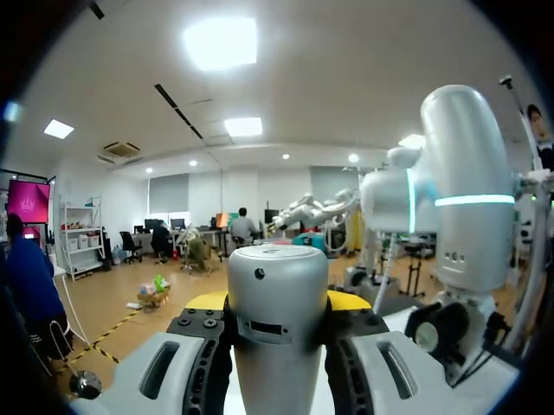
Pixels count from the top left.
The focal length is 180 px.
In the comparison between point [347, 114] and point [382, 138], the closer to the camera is point [347, 114].
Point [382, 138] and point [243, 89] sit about 301cm from each other.
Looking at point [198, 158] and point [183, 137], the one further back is point [198, 158].
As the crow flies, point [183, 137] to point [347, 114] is 292cm.
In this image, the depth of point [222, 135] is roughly 311cm.
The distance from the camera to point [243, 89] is 184cm.
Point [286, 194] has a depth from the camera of 503cm.
